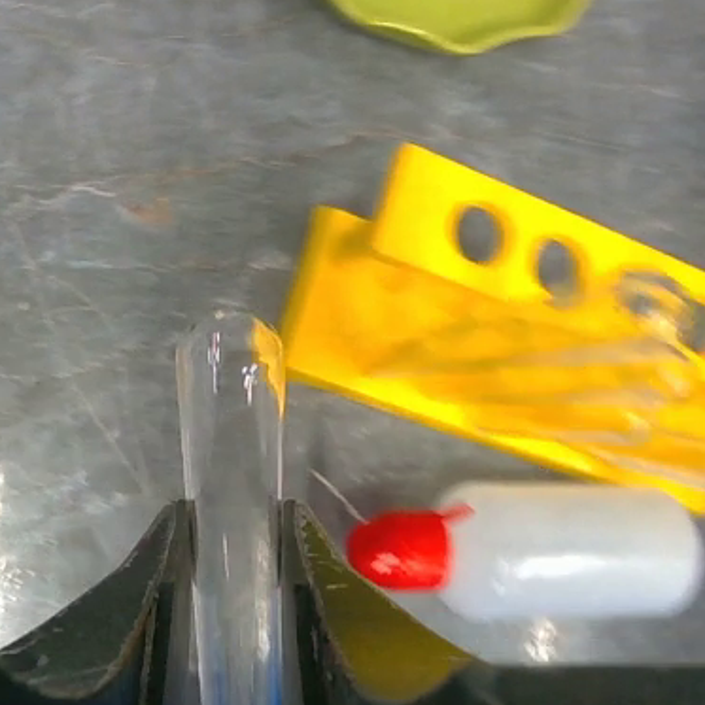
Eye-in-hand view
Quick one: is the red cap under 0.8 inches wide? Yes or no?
No.
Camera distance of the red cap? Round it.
Roughly 12 inches.
